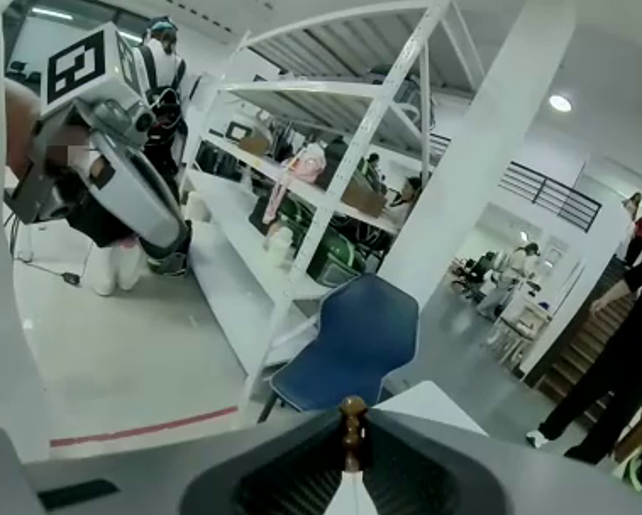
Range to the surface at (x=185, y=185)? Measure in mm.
2495
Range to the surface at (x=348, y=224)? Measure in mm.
1604
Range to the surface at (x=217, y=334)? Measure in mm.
1556
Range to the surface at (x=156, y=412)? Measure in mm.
941
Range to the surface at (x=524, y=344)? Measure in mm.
2270
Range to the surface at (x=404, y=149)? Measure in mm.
1393
